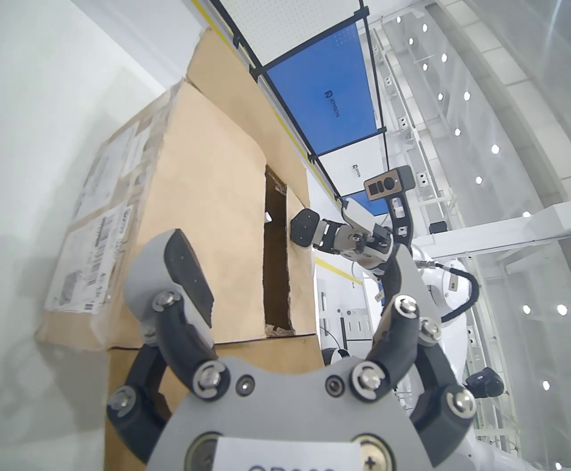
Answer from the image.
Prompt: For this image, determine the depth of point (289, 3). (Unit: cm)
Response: The depth is 158.8 cm.

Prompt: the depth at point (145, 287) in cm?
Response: That's 7.3 cm.

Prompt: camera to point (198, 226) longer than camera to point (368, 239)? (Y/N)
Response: N

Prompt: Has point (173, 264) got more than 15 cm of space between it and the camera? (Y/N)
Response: N

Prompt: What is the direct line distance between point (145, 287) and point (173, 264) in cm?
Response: About 1.2 cm apart.

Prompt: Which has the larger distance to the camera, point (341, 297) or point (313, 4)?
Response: Point (341, 297).

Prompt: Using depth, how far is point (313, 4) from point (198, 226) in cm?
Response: The distance is about 235.3 cm.

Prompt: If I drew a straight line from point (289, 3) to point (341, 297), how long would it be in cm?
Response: I'd say 335.8 cm.

